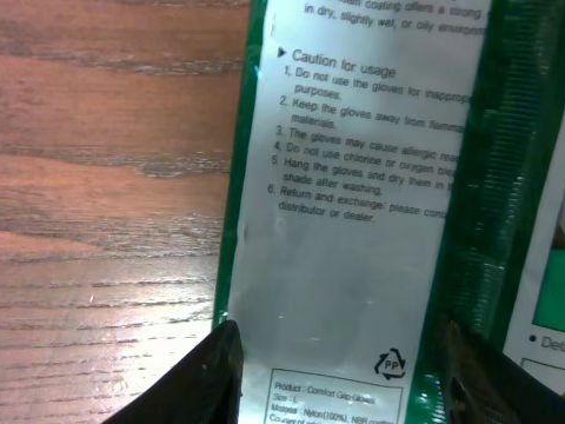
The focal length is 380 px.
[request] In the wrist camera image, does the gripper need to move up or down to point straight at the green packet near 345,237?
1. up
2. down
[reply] 1. up
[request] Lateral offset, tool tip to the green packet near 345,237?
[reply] right by 4 mm
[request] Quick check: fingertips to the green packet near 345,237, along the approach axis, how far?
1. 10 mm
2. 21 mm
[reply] 1. 10 mm
